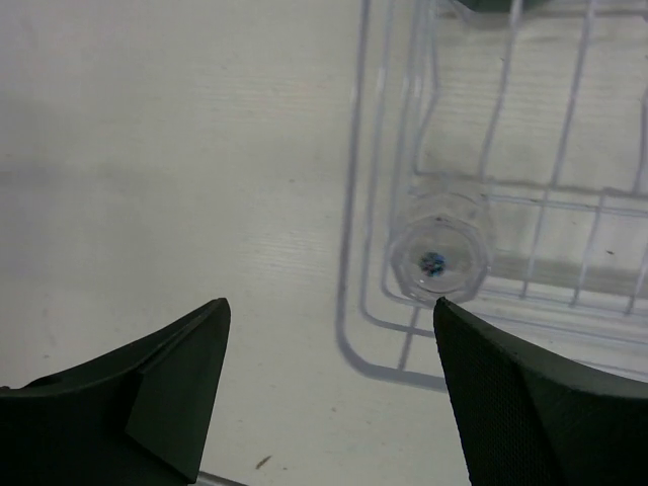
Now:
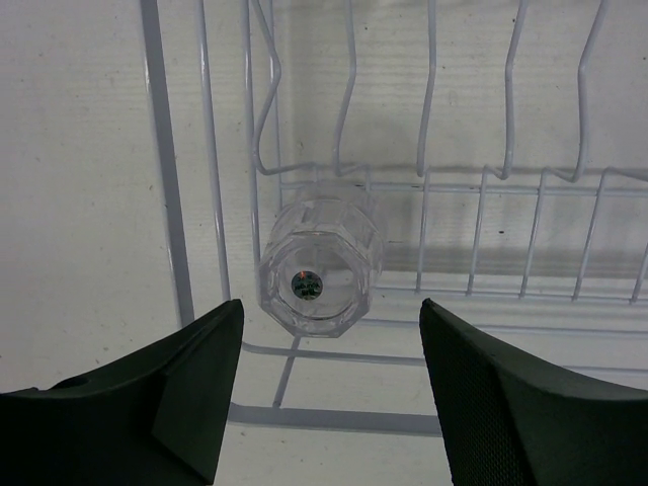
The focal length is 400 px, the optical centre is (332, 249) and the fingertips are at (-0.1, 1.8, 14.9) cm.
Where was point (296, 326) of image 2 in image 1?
[416, 296]
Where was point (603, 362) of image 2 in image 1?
out of view
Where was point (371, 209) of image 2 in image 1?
[488, 217]
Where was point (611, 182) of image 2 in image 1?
out of view
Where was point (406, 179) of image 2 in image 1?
[526, 194]
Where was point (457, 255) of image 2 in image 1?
[564, 270]
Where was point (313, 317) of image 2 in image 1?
[431, 290]
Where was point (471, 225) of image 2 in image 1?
[580, 242]
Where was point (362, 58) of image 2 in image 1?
[497, 85]
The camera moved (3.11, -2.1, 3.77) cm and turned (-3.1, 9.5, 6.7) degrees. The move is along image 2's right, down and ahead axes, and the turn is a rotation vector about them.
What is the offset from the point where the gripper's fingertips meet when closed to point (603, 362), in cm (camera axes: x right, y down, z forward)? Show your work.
Match in image 1: out of view, so can't triangulate
Depth by eye ≈ 26.1 cm
Right of the camera ≈ 18.0 cm
Down from the camera ≈ 7.5 cm
Offset = (right, down, depth) - fingertips = (18.0, 7.5, 26.1) - (-0.1, 1.8, 14.9) = (18.1, 5.7, 11.2) cm
If I closed now, would that point be between the fingertips? no
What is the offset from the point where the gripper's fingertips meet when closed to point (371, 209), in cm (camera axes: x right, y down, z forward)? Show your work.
Match in image 1: (488, 217)
Lens distortion: small
Corrected for the turn = (488, 217) rotated by (3.1, -9.5, -6.7) degrees = (411, 184)
Shift in x = 411 - 371 = 40 px
Pixels from centre = 411 - 332 = 79 px
Depth = (focal length × move right - pixels from centre × move ahead) / shift = (400 × 3.11 - 79 × 3.77) / 40 = (1244 - 297.83) / 40 = 946.17 / 40 = 23.7 cm
Right of the camera = (x - centre x) × depth / focal length = (371 - 332) × 23.7 / 400 = 2.3 cm
Down from the camera = (y - centre y) × depth / focal length = (209 - 249) × 23.7 / 400 = -2.4 cm
Offset = (right, down, depth) - fingertips = (2.3, -2.4, 23.7) - (-0.1, 1.8, 14.9) = (2.4, -4.2, 8.8) cm
If I closed now, would that point be between the fingertips? no
